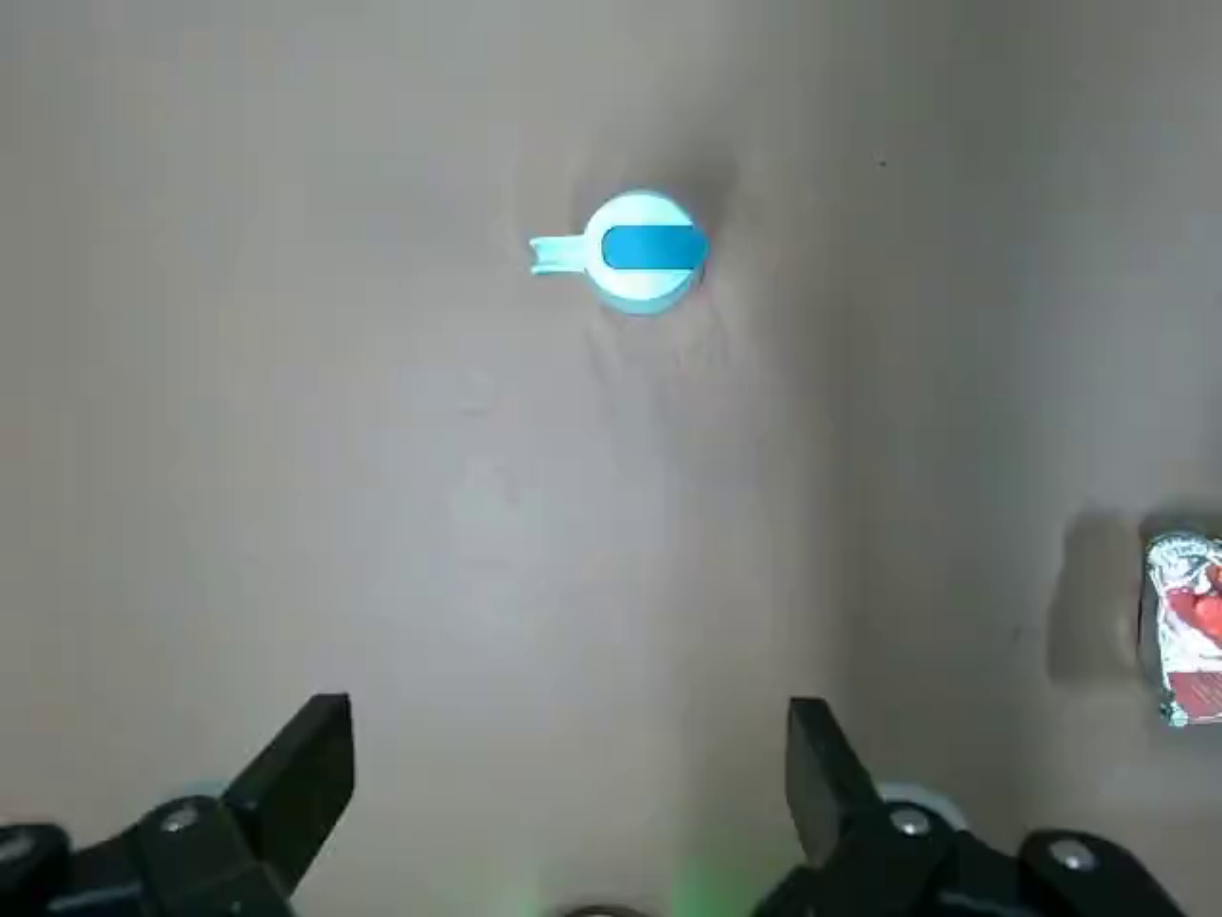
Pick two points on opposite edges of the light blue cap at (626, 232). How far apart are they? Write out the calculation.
Physical size ~ 5.6 cm
Edges: (600, 293), (644, 192)
Size in the image = sqrt((644 - 600)**2 + (293 - 192)**2) = 110 px
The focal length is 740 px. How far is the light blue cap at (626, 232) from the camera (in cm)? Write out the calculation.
Depth = focal length * physical size / size in the image = 740 * 5.6 / 110 = 37.7 cm
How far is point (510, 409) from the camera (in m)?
0.598
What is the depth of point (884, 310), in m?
0.568
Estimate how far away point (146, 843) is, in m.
0.093
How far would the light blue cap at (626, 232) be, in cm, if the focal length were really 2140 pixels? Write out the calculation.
Depth = focal length * physical size / size in the image = 2140 * 5.6 / 110 = 108.9 cm
